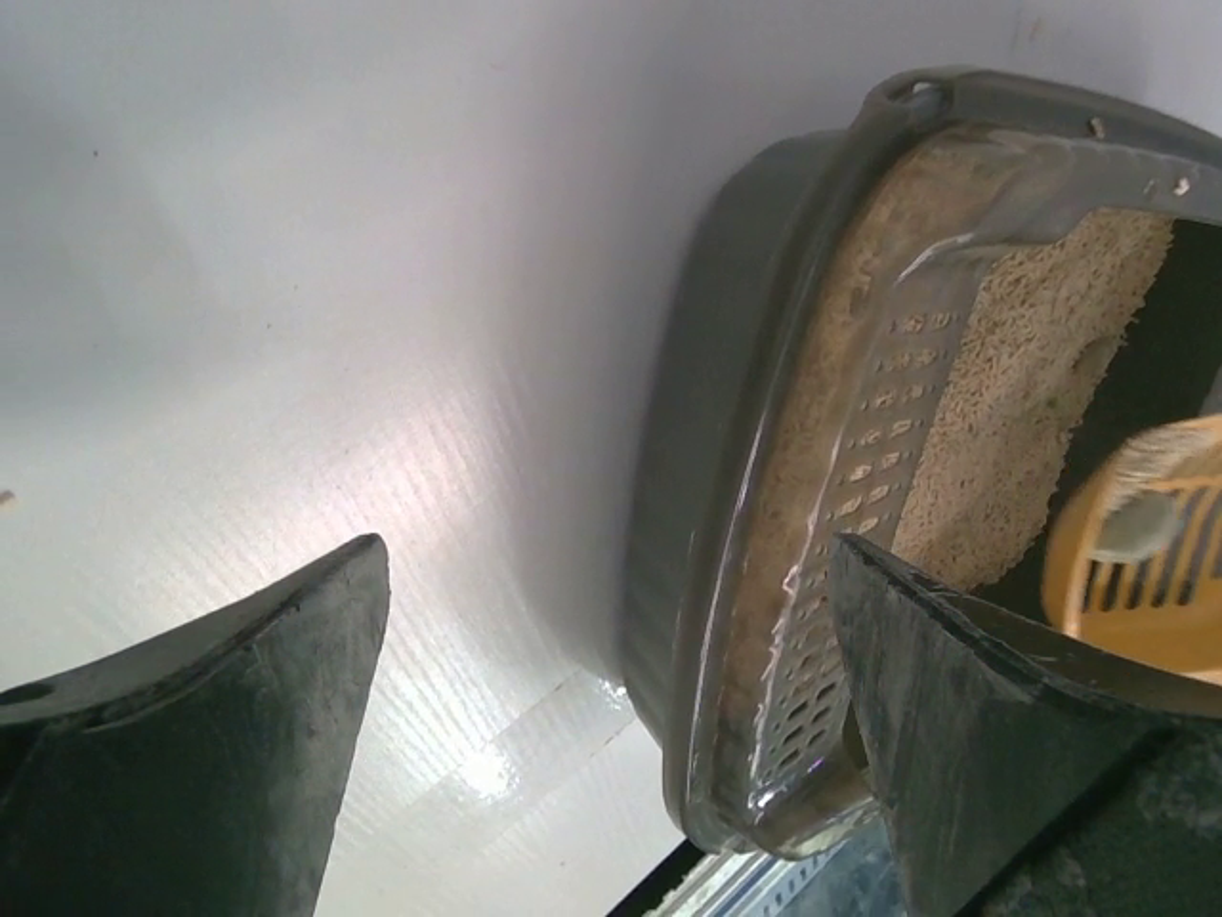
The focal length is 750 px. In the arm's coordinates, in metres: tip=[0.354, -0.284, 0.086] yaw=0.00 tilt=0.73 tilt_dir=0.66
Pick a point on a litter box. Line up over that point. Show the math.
Litter box: pixel (944, 297)
Spot straight below the gripper: (454, 435)
Error right in the image ≈ 0.105 m
Error up in the image ≈ 0.036 m
Image right, in the arm's axes = (cos(yaw), sin(yaw)) = (cos(0.00), sin(0.00)) = (1.000, 0.000)
Image up, in the arm's axes = (-sin(yaw), cos(yaw)) = (0.000, 1.000)
Move = error right × image right + error up × image up = 0.105 × (1.000, 0.000) + 0.036 × (0.000, 1.000) = (0.105, 0.036) m
Goal = tip + move = (0.354, -0.284) + (0.105, 0.036) = (0.459, -0.248) m
Length of the move = √(0.105² + 0.036²) = 0.111 m
Lined up before the move (within 0.02 m)? 0.111 ≥ 0.02, so no
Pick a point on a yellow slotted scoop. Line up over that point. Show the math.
Yellow slotted scoop: pixel (1135, 545)
Spot straight below the gripper: (454, 435)
Error right in the image ≈ 0.206 m
Error up in the image ≈ -0.061 m
Image right, in the arm's axes = (cos(yaw), sin(yaw)) = (cos(0.00), sin(0.00)) = (1.000, 0.000)
Image up, in the arm's axes = (-sin(yaw), cos(yaw)) = (0.000, 1.000)
Move = error right × image right + error up × image up = 0.206 × (1.000, 0.000) + (-0.061) × (0.000, 1.000) = (0.206, -0.061) m
Goal = tip + move = (0.354, -0.284) + (0.206, -0.061) = (0.560, -0.345) m
Length of the move = √(0.206² + (-0.061)²) = 0.215 m
Lined up before the move (within 0.02 m)? 0.215 ≥ 0.02, so no
